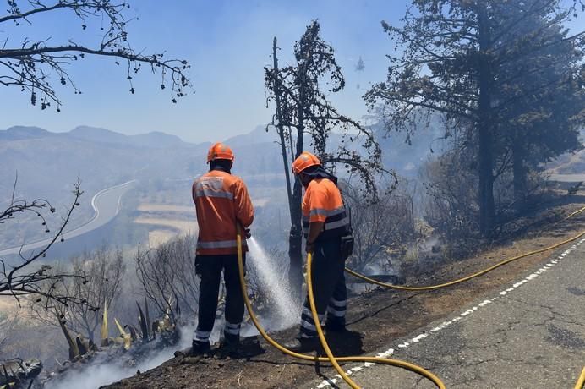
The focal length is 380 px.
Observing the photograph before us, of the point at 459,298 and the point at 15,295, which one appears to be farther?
the point at 459,298

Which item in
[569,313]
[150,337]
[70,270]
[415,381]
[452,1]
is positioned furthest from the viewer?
[70,270]

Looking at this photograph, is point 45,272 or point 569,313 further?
point 569,313

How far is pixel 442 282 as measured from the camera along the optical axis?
266 inches

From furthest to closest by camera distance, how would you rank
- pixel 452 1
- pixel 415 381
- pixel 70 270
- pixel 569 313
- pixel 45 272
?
pixel 70 270 → pixel 452 1 → pixel 569 313 → pixel 45 272 → pixel 415 381

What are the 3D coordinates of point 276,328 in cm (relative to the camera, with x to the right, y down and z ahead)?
(-37, 302, 862)

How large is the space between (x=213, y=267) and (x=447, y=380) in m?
2.63

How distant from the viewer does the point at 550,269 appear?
6605 mm

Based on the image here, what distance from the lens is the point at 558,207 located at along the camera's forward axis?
15.9 meters

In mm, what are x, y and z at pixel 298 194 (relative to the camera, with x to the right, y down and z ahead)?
(159, -11, 9562)

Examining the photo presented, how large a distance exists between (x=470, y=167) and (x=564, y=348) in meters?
14.9

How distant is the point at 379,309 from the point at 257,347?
2117 mm

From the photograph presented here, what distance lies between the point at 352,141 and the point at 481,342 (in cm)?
572

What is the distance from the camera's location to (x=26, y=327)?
136 feet

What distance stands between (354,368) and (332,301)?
3.75 feet

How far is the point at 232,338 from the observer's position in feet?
14.6

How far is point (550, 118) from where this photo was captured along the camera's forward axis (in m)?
19.7

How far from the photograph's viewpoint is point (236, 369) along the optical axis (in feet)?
12.6

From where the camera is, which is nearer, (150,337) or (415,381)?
(415,381)

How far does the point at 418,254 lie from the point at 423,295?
13.5m

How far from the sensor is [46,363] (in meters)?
33.8

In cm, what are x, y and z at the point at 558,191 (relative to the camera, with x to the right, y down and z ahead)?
(1534, -17, 2205)

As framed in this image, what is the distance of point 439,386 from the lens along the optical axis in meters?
3.19
